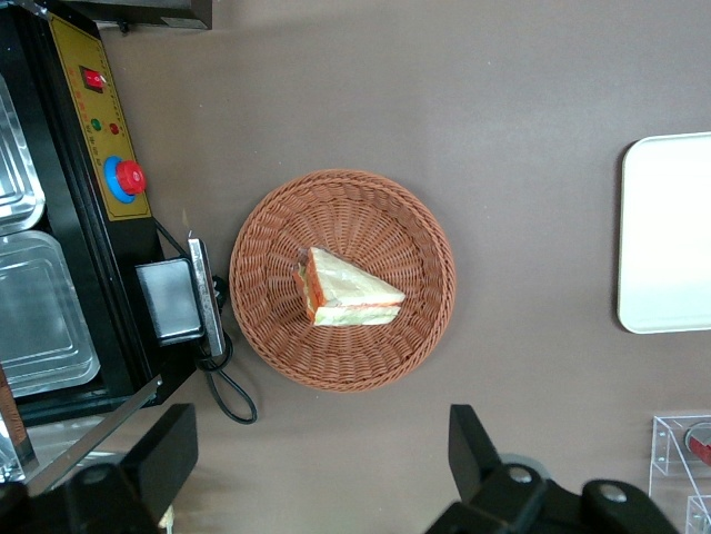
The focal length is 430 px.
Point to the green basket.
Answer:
I don't see the green basket anywhere in the frame.
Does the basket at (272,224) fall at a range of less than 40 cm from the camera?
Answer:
No
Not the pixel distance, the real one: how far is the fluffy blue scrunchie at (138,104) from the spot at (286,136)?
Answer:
No fluffy blue scrunchie in view, so I can't say.
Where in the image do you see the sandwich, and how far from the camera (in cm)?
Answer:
(347,292), 50.6 cm
